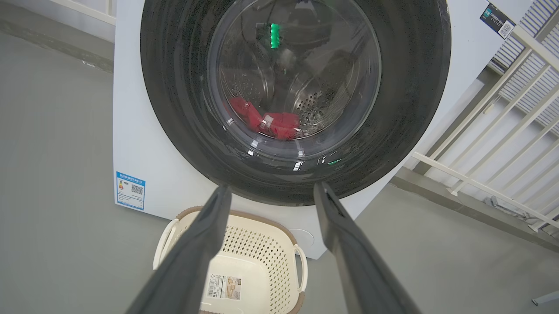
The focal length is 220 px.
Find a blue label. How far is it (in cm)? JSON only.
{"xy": [131, 186], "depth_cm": 48.5}
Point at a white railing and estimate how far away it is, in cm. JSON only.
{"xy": [466, 177], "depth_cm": 131.6}
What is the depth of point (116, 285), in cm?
40.6
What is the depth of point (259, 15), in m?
0.325
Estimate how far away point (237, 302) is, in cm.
46.4
